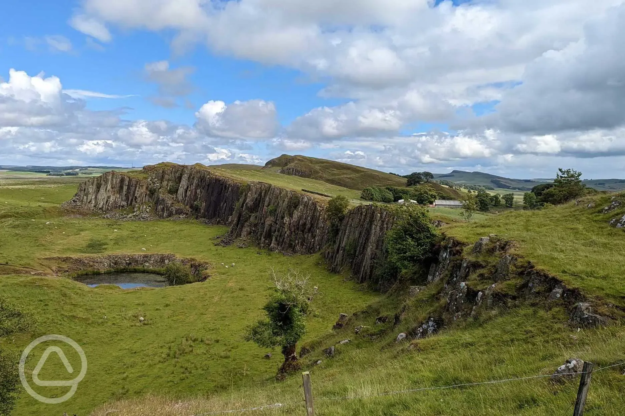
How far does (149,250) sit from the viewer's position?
7450 cm

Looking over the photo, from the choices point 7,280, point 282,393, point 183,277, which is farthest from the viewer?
point 183,277

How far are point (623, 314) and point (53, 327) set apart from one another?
161 ft

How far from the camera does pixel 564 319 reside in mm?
14078

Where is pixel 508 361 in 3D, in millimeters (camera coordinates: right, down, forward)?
(7231, 5690, 12211)

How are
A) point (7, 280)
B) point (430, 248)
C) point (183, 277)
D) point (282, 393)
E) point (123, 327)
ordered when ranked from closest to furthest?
1. point (282, 393)
2. point (430, 248)
3. point (123, 327)
4. point (7, 280)
5. point (183, 277)

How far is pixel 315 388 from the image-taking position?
15039 mm

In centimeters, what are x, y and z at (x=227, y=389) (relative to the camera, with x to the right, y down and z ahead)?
(-655, 1404, 2558)

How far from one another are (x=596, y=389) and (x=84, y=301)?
174 ft

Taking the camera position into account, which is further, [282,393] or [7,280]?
[7,280]

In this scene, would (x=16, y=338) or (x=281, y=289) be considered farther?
(x=16, y=338)

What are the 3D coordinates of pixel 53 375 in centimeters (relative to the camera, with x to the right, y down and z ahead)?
(-2236, 1451, 2859)

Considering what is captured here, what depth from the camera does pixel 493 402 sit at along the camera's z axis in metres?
9.46

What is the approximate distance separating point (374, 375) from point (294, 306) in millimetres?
11919

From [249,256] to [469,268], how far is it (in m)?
53.7

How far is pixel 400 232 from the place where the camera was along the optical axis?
115 feet

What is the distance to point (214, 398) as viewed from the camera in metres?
18.0

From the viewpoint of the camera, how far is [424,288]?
2602 centimetres

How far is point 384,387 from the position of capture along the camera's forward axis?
1212 cm

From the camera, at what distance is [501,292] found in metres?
17.9

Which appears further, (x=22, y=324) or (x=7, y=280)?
(x=7, y=280)

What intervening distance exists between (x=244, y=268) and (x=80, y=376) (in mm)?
34882

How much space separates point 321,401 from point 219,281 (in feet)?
154
